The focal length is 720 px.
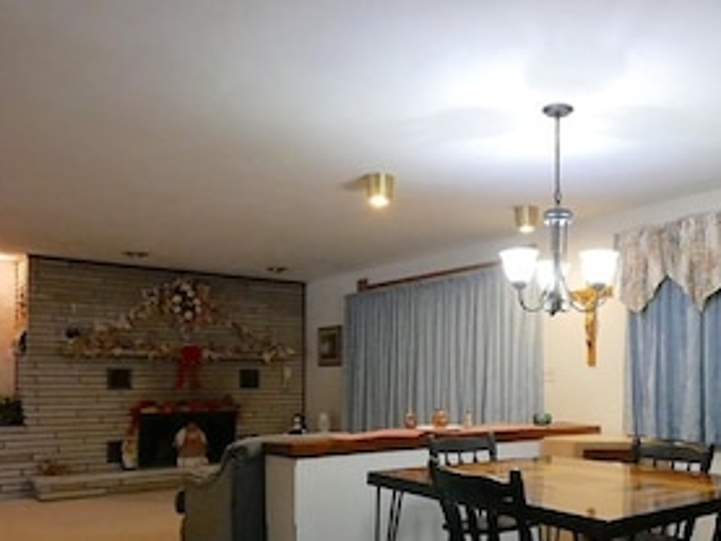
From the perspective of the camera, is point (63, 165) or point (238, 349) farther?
point (238, 349)

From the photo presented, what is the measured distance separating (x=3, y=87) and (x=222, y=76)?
88 cm

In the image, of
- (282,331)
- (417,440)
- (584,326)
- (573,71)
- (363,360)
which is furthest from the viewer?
(282,331)

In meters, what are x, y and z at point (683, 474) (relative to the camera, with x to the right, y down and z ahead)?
(1.36, 0.86, 2.76)

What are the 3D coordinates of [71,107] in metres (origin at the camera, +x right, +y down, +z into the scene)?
(-1.15, -0.63, 3.38)

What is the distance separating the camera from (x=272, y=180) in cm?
436

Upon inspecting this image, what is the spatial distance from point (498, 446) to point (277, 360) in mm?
4806

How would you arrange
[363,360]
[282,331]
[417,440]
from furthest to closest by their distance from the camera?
[282,331], [363,360], [417,440]

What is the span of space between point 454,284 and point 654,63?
12.1ft

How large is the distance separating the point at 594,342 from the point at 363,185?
1.90m

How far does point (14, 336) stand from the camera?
7.69m

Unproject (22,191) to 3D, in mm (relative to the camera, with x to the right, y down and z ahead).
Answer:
(-1955, -409, 4847)

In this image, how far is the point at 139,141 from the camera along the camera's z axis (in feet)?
12.4

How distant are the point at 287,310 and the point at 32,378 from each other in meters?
2.63

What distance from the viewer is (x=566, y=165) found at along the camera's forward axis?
12.4ft

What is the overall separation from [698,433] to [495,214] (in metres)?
1.99

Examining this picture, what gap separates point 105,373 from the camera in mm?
7715

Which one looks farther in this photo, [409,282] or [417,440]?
[409,282]

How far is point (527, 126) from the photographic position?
10.7ft

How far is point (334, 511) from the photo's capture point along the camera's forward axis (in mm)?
3520

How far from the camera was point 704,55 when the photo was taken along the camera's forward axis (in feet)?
8.16

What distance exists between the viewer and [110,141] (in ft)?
12.5

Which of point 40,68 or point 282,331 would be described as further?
point 282,331
